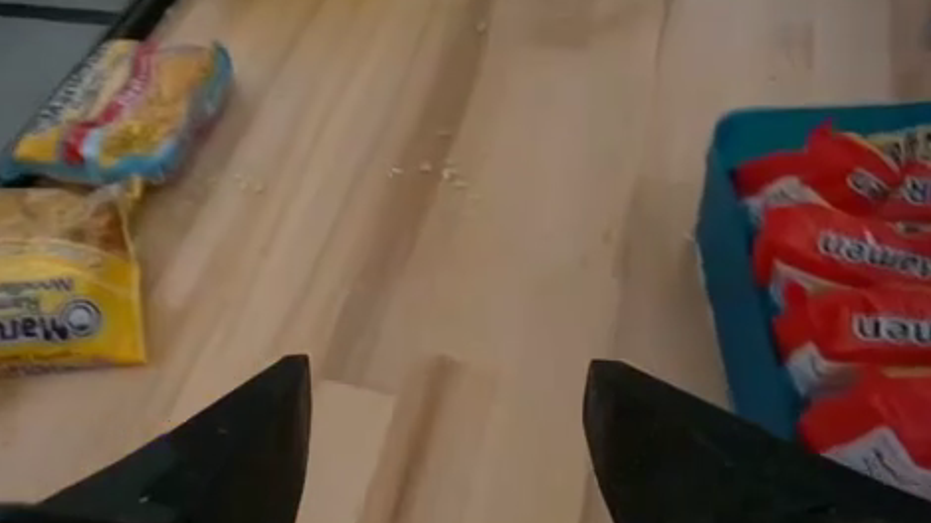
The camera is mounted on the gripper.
[request] To get the tool pointing straight at the blue-trimmed plastic ramen packet at pixel (121, 123), which way do I go and by how much?
[reply] left 18.5 cm; up 1.0 cm
[request] vertical offset, wrist-cam image, gripper line to the Maruchan packet at pixel (922, 428)
[reply] down 4.0 cm
[request] Along the approach direction, how far is the blue-trimmed plastic ramen packet at pixel (121, 123) past the fingertips?
[reply] around 31.6 cm
[request] For alignment with the Maruchan packet at pixel (922, 428), would you move the gripper left or right?
[reply] right
[request] The Maruchan packet at pixel (922, 428): how far in front of the fingers, along the direction the hand points?
[reply] around 4.9 cm
